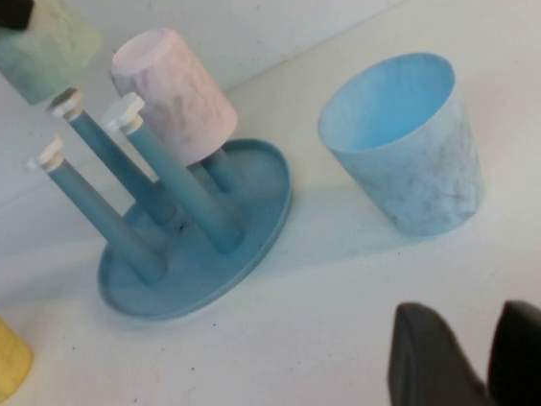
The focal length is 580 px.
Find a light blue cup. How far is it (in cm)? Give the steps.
Location: (394, 125)
Edges: (375, 65), (429, 234)
Span in the image = √((429 − 375)² + (234 − 65)²) = 177 px
Real span ≈ 10.9 cm
Depth = focal length × real span / span in the image = 580 × 10.9 / 177 = 35.7 cm
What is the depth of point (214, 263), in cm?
45.0
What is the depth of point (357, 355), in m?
0.331
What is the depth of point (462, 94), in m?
0.434
